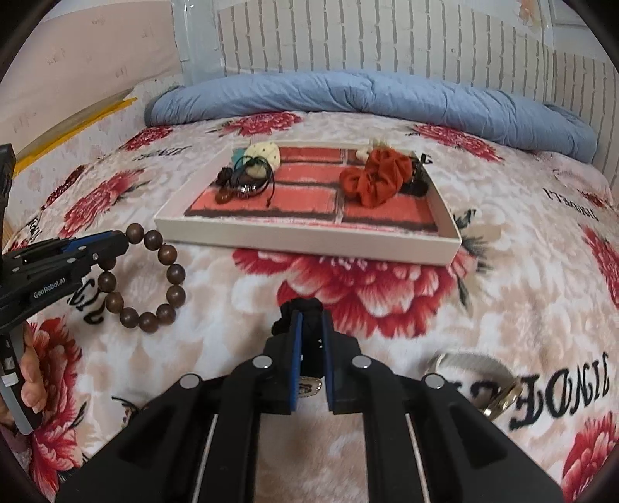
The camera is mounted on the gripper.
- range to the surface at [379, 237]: 20.0 centimeters
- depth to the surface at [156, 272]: 22.4 centimeters
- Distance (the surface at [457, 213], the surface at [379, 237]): 17.1 centimeters
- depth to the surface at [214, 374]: 15.1 centimeters
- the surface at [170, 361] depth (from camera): 15.5 centimeters
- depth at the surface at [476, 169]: 35.8 centimeters
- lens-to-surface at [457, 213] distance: 28.2 centimeters
